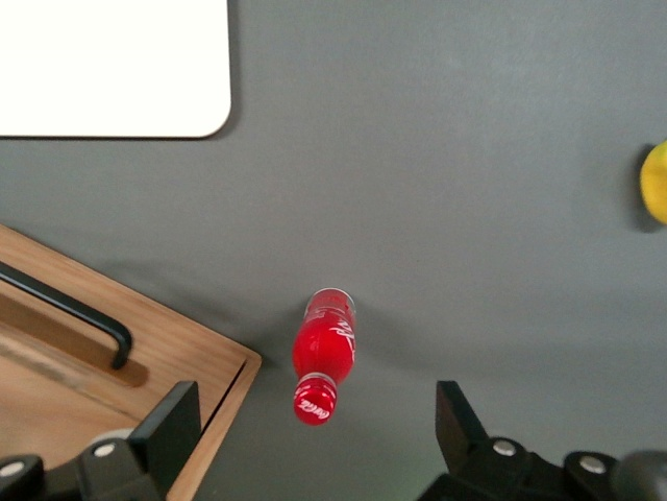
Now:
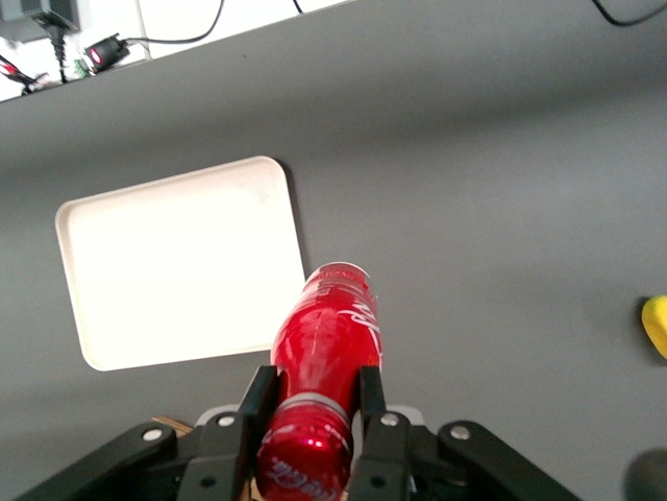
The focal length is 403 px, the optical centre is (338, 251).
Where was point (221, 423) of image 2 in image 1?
on the gripper
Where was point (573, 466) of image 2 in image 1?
[521, 338]
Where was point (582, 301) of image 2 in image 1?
[583, 137]
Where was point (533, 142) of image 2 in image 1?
out of view
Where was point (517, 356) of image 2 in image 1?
[491, 196]
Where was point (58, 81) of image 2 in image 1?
out of view
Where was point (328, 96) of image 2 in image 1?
out of view
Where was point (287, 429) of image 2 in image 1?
moved
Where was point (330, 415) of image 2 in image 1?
moved
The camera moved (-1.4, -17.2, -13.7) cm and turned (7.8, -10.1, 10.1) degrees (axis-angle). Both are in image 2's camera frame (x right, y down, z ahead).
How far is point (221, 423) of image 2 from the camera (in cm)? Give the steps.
Same point in image 1: it moves with the camera, so can't triangulate
Estimated depth ≈ 10.6 cm
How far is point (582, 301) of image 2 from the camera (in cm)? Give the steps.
Same point in image 1: (583, 137)
Lens distortion: small
Without the rotation = (583, 137) rotated by (-7.8, 10.1, -10.1) degrees = (658, 133)
Parallax in y = 133 − 301 = -168 px
Pixels from centre = 133 − 251 = -118 px
Depth = (focal length × move down − pixels from centre × move ahead) ÷ parallax = (403 × (-17.2) − (-118) × (-13.7)) ÷ (-168) = (-6931.6 − 1616.6) ÷ (-168) = -8548.2 ÷ (-168) = 50.9 cm
